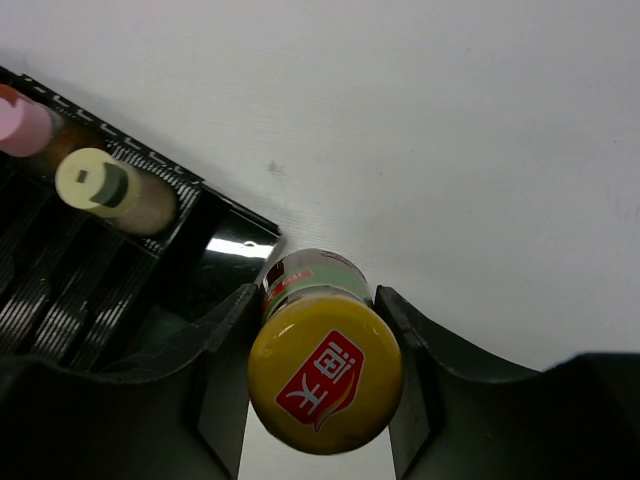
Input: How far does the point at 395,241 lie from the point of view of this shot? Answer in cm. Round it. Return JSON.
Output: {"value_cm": 39}
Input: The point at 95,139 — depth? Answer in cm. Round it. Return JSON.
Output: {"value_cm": 38}
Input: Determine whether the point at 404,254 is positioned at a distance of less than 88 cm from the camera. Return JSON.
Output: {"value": true}
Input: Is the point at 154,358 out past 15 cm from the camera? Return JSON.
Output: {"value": false}
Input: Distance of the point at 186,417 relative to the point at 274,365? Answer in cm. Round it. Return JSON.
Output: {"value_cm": 2}
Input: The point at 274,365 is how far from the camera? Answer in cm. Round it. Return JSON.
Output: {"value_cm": 8}
